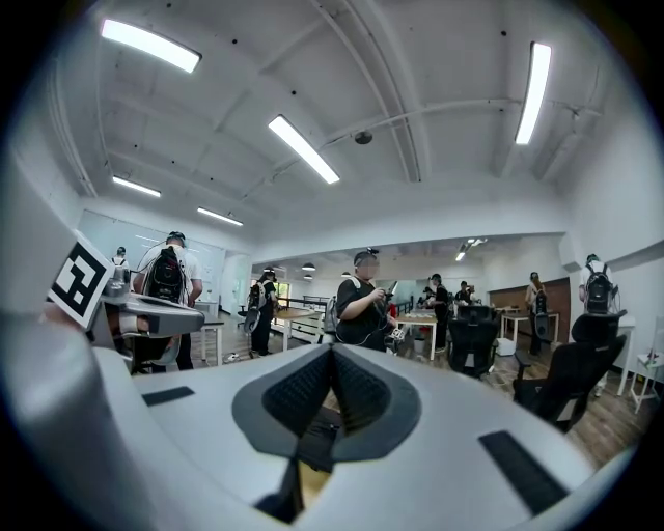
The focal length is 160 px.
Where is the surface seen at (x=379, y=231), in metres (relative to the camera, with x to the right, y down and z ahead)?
(0.866, -0.675, 2.967)

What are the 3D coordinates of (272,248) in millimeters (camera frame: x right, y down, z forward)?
(-1961, -557, 4688)

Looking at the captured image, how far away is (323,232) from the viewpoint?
3.71 m

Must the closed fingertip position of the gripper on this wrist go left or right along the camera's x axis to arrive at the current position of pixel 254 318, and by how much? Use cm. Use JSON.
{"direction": "left", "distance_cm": 137.0}

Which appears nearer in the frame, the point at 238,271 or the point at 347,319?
the point at 347,319

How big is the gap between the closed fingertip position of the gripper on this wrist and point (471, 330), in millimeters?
1822

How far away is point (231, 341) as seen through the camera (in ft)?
9.51

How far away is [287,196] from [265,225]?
175.5 cm

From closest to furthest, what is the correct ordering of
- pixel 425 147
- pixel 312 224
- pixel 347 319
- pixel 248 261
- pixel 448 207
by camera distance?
pixel 347 319, pixel 425 147, pixel 448 207, pixel 312 224, pixel 248 261

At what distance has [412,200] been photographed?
2.71 m

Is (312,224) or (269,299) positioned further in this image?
(312,224)

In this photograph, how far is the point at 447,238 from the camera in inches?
89.46

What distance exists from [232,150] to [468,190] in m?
4.56

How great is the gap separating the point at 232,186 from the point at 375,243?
383.5 cm

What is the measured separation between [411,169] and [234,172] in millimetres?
3834

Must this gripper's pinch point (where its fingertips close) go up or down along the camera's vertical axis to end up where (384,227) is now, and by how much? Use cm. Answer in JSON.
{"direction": "up", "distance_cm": 80.4}

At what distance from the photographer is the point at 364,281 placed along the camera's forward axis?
4.378 ft

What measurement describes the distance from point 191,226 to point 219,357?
13.909 feet

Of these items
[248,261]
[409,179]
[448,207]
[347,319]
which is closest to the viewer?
[347,319]

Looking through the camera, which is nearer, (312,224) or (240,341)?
(240,341)

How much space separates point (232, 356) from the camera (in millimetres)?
2258

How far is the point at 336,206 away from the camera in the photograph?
3633 mm

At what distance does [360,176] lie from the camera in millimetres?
3055

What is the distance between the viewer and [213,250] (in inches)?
165.88

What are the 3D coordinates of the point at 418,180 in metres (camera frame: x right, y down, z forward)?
(1.661, -1.696, 2.674)

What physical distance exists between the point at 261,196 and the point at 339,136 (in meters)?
2.79

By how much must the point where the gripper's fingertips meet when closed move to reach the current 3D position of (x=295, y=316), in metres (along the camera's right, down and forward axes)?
(-0.685, 0.829, 2.498)
